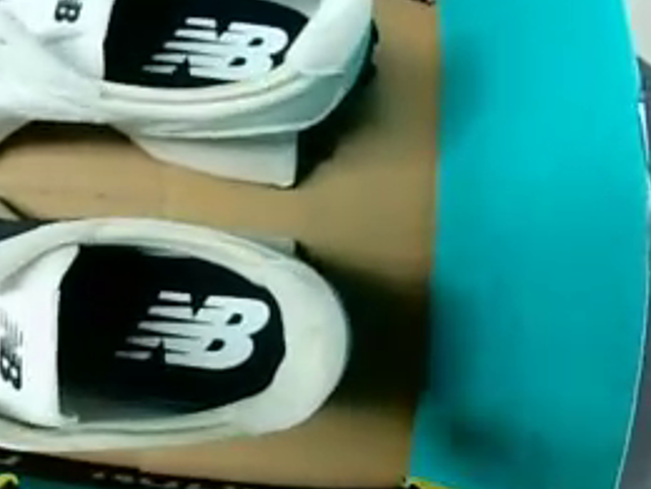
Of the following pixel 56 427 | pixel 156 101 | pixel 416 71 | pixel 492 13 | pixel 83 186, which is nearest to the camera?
pixel 56 427

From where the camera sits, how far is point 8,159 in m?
0.23

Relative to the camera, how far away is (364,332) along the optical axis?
0.26 meters

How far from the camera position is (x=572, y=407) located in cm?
14.8

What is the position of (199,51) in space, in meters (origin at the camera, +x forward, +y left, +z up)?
(0.215, 0.051, 0.084)

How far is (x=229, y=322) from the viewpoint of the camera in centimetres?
20.4

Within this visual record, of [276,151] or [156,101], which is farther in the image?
[276,151]

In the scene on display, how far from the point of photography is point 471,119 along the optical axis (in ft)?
0.79

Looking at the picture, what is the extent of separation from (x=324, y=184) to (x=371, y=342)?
0.08 m

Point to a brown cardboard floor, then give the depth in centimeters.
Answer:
(374, 249), 26.7 centimeters

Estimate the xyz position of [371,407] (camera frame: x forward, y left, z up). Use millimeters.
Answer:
(259, -25, -81)

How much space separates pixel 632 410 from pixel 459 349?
109mm

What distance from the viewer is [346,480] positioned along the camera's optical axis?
0.830ft

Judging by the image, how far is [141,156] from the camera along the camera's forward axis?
251 millimetres

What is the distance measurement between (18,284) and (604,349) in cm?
17.5

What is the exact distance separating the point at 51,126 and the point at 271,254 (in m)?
0.16

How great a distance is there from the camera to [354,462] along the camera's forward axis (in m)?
0.26

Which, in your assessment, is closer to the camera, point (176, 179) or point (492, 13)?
point (492, 13)

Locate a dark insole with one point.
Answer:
(171,332)
